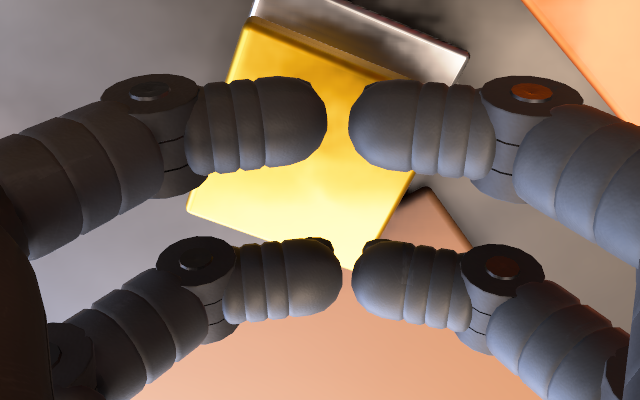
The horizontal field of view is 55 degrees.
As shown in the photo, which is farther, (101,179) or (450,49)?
(450,49)

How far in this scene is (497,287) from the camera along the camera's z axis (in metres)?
0.115

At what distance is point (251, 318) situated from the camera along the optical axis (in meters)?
0.124

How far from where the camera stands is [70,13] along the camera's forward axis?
142mm

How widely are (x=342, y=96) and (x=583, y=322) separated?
0.068 m

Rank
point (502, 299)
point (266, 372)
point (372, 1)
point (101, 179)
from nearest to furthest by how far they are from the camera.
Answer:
point (101, 179), point (502, 299), point (372, 1), point (266, 372)

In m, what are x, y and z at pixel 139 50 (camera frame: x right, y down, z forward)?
(-0.043, -0.036, 0.146)

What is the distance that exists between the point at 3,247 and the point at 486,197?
0.403 feet

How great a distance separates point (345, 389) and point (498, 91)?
13.3 cm

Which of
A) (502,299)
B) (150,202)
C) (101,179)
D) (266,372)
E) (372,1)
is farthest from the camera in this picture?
(266,372)

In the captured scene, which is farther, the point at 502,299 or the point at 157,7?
the point at 157,7

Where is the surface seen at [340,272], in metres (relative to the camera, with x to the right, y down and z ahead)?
(0.004, 0.015, 0.128)

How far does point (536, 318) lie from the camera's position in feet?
0.357

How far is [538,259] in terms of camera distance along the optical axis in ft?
0.569

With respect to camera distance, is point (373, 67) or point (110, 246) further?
point (110, 246)

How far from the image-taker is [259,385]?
0.205 meters

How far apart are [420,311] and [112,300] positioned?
0.059 m

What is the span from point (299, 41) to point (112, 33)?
0.150 feet

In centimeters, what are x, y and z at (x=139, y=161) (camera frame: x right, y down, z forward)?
(-2.8, -0.6, 9.4)

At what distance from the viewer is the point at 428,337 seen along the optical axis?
7.40 inches

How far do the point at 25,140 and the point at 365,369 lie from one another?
13.9 cm

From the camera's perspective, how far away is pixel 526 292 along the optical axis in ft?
0.371

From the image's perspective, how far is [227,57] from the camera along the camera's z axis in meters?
0.146
